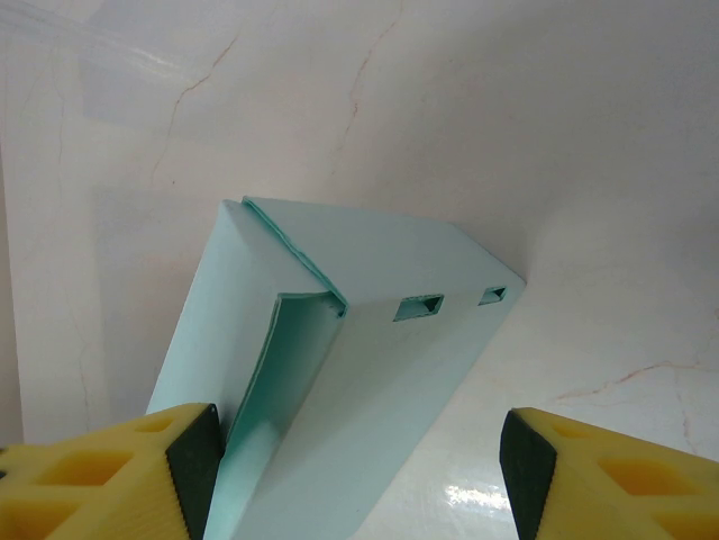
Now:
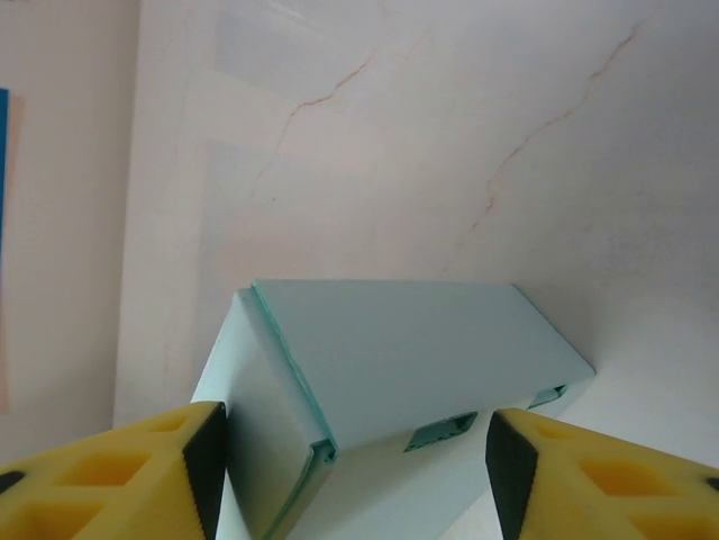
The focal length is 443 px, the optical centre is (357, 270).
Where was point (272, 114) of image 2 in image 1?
[158, 108]
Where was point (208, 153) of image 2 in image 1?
[98, 168]
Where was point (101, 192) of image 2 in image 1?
out of view
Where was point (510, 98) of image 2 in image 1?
[352, 27]
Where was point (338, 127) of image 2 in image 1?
[222, 97]
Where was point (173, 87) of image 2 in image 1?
[46, 121]
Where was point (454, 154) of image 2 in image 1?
[320, 83]
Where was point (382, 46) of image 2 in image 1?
[246, 21]
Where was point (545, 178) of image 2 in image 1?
[388, 74]
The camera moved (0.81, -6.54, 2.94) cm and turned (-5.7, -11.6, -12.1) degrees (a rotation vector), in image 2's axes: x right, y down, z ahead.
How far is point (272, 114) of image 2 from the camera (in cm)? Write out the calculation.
Same point in image 1: (158, 108)
Lens distortion: small
Without the rotation = (158, 108) rotated by (5.7, 11.6, 12.1) degrees = (292, 39)
Parallax in y = 39 − 114 = -75 px
Pixels from centre = 39 − 270 = -231 px
Depth = (focal length × move down − pixels from centre × move ahead) ÷ parallax = (443 × (-6.54) − (-231) × 2.94) ÷ (-75) = (-2897.22 − (-679.14)) ÷ (-75) = -2218.08 ÷ (-75) = 29.6 cm
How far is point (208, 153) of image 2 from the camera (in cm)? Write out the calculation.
Same point in image 1: (98, 168)
Lens distortion: small
Without the rotation = (98, 168) rotated by (5.7, 11.6, 12.1) degrees = (229, 91)
Parallax in y = 91 − 153 = -62 px
Pixels from centre = 91 − 270 = -179 px
Depth = (focal length × move down − pixels from centre × move ahead) ÷ parallax = (443 × (-6.54) − (-179) × 2.94) ÷ (-62) = (-2897.22 − (-526.26)) ÷ (-62) = -2370.96 ÷ (-62) = 38.2 cm
